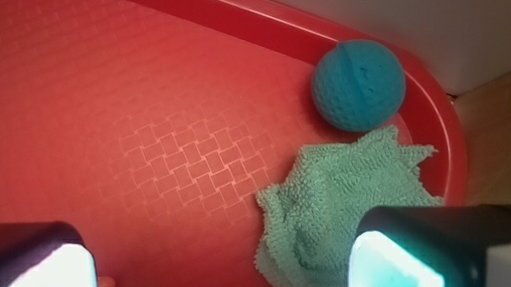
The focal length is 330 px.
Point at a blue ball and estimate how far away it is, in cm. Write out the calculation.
Position in the image: (357, 84)
Edge pixels: (312, 86), (405, 86)
Apparent size = 405 - 312 = 93 px
Actual size ≈ 3.7 cm
Depth = focal length · actual size / apparent size = 330 · 3.7 / 93 = 13.1 cm
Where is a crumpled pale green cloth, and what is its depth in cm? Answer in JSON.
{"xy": [339, 215], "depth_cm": 13.0}
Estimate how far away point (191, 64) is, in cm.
16.9
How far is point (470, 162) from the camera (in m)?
0.145
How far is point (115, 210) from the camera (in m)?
0.151
